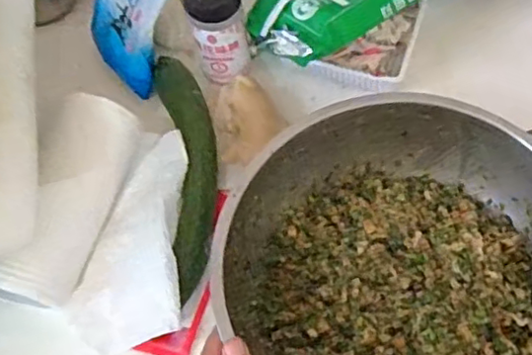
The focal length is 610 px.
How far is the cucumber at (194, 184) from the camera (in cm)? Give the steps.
Opposite edges: (158, 56), (187, 305)
Actual size ~ 24.7 cm
Size in pixels = sqrt((187 - 158)**2 + (305 - 56)**2) = 251 px
Distance from the camera = focal length * actual size / size in pixels = 610 * 24.7 / 251 = 60.0 cm
